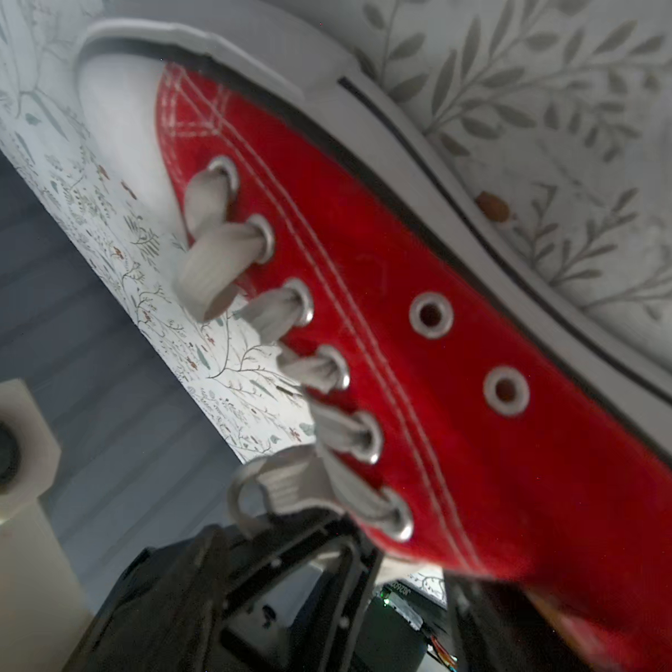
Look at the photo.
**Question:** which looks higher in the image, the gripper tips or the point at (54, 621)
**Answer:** The gripper tips.

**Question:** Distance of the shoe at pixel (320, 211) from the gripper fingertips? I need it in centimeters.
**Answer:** About 7.6 cm.

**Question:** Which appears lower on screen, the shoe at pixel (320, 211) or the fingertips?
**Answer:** The fingertips.

